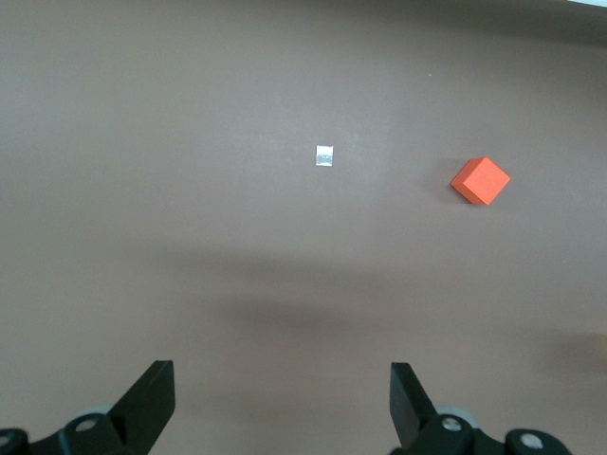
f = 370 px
Prompt: The surface at column 401, row 70 — depth?
Response: roughly 54.0 cm

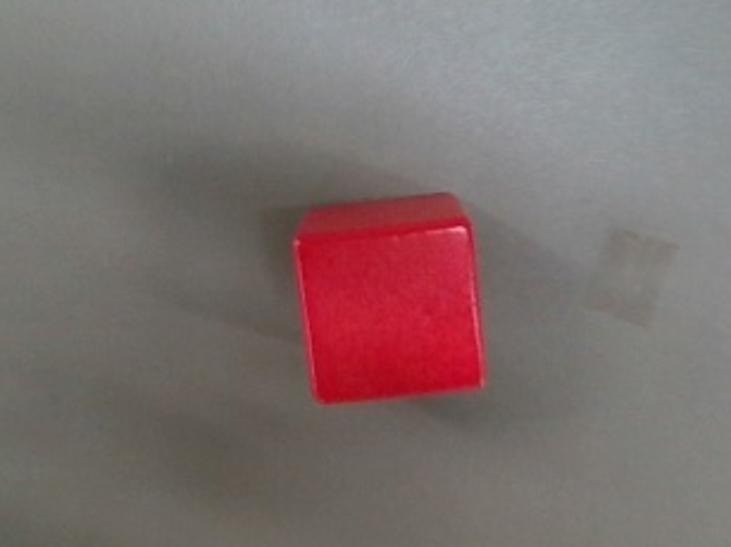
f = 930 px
Prompt: The surface at column 586, row 538 — depth?
Response: roughly 32.7 cm

